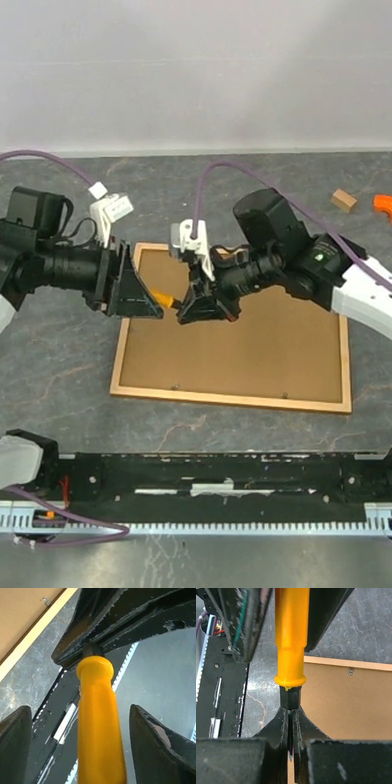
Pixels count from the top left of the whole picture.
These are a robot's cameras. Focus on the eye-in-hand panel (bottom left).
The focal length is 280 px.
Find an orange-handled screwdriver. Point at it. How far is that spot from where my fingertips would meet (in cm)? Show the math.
Where the fingertips would meet: at (79, 710), depth ≈ 14.9 cm
Orange-handled screwdriver: at (99, 732), depth ≈ 10.4 cm
Ahead = object depth - fingertip depth = 10.4 - 14.9 = -4.5 cm
Right of the fingertips ≈ 0.8 cm
Down from the fingertips ≈ 0.3 cm
Total distance = sqrt(ahead^2 + right^2 + down^2) = sqrt((-4.5)^2 + 0.8^2 + 0.3^2) = 4.6 cm
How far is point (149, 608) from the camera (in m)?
0.141
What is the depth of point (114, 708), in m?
0.118
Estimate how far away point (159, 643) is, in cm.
68.0
